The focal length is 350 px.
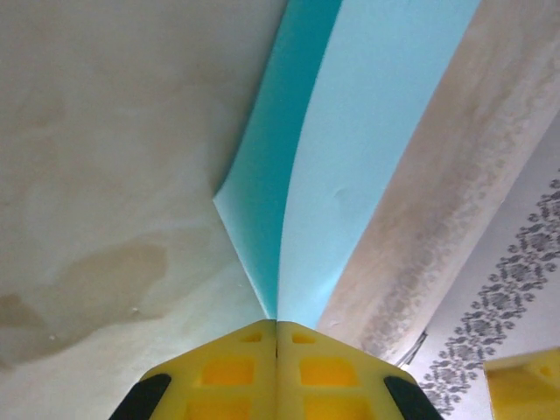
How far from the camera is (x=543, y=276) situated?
544mm

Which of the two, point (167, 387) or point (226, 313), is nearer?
point (167, 387)

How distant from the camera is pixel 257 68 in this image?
7.8 centimetres

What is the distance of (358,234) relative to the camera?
16.6 cm

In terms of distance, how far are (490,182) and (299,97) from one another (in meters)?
0.352

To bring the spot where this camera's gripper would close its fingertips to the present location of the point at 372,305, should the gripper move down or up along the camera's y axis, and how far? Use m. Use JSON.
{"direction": "down", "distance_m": 0.035}

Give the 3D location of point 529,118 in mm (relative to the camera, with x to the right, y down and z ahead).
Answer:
(260, -96, 346)

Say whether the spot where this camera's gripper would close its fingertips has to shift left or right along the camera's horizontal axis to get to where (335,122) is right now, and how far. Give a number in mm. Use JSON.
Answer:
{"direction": "right", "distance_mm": 18}

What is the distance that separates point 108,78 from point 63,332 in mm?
55

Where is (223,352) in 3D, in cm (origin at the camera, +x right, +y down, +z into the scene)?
(-1.1, 2.9, 7.2)

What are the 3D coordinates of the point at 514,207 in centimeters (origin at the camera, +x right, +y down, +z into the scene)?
(39.7, -0.9, 56.4)

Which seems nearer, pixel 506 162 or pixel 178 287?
pixel 178 287

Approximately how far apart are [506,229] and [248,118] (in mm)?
632

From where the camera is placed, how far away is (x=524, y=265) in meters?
0.560

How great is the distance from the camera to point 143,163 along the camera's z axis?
0.227 ft

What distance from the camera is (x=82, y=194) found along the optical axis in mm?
63

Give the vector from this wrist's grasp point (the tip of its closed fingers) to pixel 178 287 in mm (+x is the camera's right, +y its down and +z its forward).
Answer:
(-27, -14, 1)

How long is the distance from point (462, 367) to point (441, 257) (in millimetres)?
395

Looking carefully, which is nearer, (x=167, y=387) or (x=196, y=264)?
(x=167, y=387)

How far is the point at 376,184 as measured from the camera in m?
0.153

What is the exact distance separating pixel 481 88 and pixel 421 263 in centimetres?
16.5

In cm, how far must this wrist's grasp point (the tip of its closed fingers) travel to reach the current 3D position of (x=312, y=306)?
7.6

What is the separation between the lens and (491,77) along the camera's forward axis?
0.198m

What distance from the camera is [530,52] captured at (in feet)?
0.761

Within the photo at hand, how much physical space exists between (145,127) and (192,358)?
0.047 meters

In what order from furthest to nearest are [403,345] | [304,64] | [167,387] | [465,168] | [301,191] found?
[403,345] → [465,168] → [301,191] → [304,64] → [167,387]

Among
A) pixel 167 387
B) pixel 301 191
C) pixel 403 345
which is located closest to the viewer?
pixel 167 387
